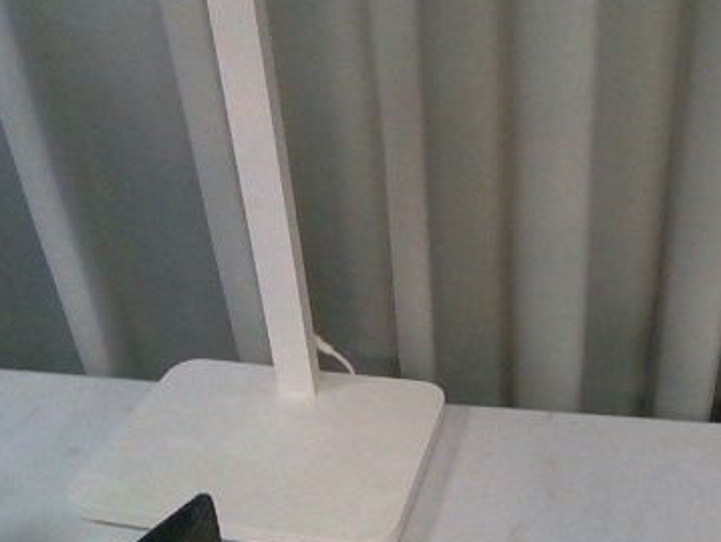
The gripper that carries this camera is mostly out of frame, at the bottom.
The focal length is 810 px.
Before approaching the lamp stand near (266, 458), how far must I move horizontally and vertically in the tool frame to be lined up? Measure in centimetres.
Move 13.8cm left and 25.9cm down.
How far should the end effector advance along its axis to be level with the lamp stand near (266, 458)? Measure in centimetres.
The lamp stand near (266, 458): 33.3cm.
